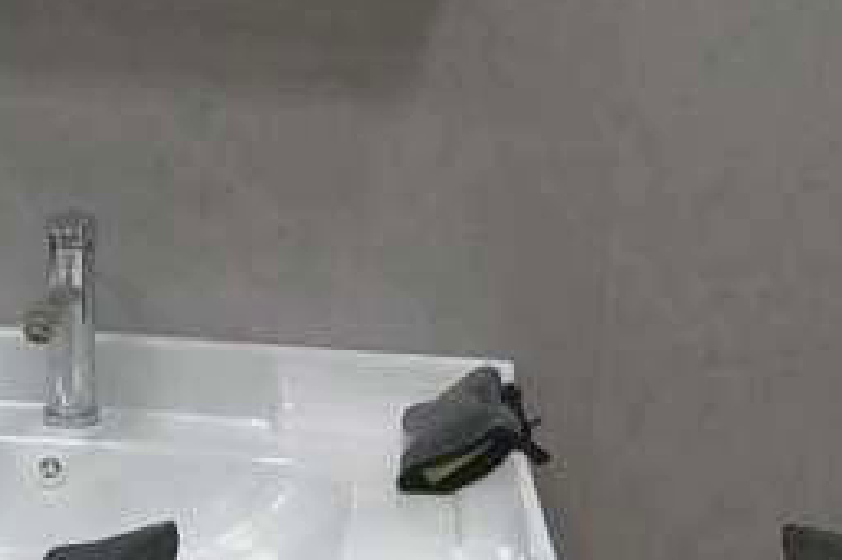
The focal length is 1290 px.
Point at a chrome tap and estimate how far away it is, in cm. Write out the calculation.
Position in the image: (60, 319)
Edge pixels: (59, 214), (63, 427)
Apparent span = √((63 − 59)² + (427 − 214)²) = 213 px
Physical span ≈ 19.1 cm
Depth = focal length × physical span / apparent span = 1290 × 19.1 / 213 = 115.7 cm
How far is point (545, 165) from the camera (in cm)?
116.5
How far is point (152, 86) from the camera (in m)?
1.158
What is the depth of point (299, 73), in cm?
115.6
